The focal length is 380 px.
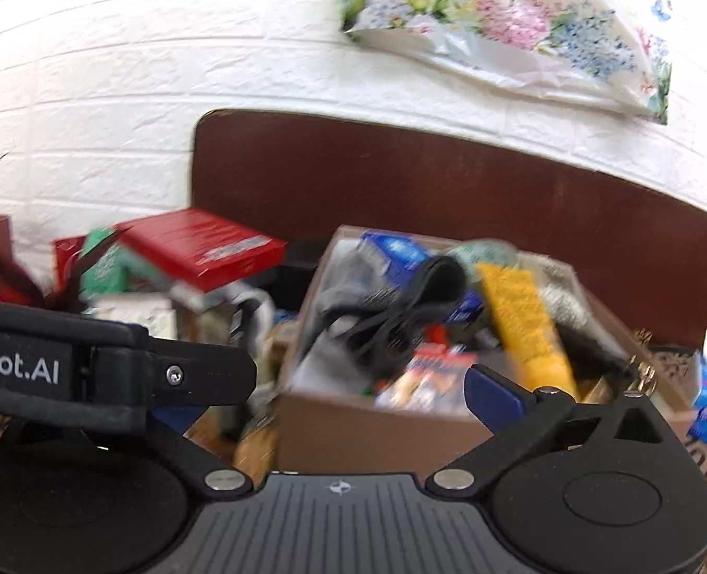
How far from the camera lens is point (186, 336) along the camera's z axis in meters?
0.286

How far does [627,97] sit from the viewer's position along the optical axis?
0.355 m

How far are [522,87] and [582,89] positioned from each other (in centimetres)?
8.5

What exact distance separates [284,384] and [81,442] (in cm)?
11.7

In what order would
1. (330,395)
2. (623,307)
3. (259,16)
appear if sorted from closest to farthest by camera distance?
(330,395), (259,16), (623,307)

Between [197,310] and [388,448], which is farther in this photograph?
[197,310]

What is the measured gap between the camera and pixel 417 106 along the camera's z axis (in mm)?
418

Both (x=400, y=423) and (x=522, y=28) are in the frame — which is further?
(x=522, y=28)

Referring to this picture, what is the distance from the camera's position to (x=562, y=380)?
0.199m

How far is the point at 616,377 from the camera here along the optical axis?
21.7 cm

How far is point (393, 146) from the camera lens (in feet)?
1.359

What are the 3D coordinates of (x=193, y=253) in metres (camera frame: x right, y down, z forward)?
(-0.127, -0.026, 0.291)

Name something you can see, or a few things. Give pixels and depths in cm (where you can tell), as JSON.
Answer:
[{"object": "red box", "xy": [204, 248], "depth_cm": 30.5}, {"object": "dark headboard", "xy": [433, 186], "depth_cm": 42.7}, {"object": "brown cardboard box", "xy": [355, 425], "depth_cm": 17.2}, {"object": "black bundled cord", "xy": [392, 311]}]

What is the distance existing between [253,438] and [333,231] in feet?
0.954

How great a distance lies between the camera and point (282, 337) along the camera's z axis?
0.930 ft

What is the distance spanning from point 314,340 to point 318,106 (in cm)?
31.1

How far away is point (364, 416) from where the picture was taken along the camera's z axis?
170 mm

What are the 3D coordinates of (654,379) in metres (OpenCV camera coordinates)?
(0.220, 0.069, 0.215)
